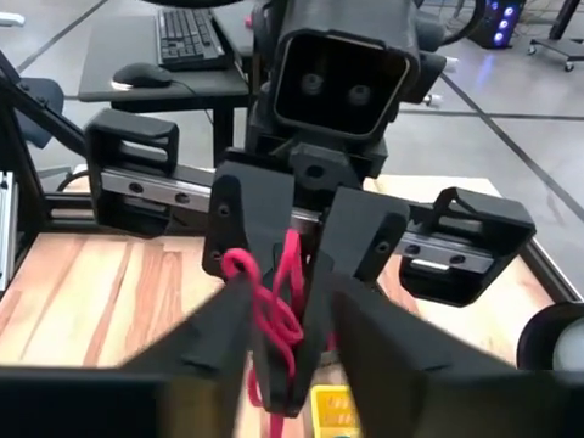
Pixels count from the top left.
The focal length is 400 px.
**Estimate the sideways and vertical offset of the yellow basket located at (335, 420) from the gripper's line of sight. In cm, please. Reply in plain English.**
The sideways and vertical offset from the gripper's axis to the yellow basket is 6.7 cm to the right and 25.7 cm down.

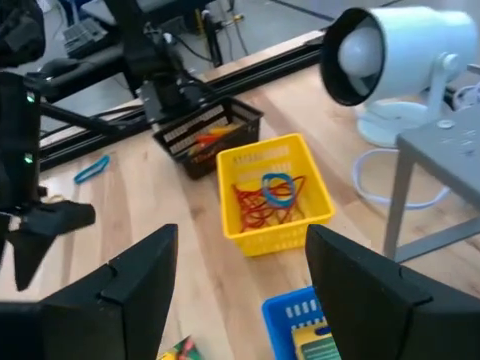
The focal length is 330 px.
**Estimate the sideways and vertical offset of the blue basket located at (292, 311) from the gripper's line of sight. In cm, please. Reply in plain English.**
The sideways and vertical offset from the gripper's axis to the blue basket is 5.8 cm to the right and 14.4 cm down.

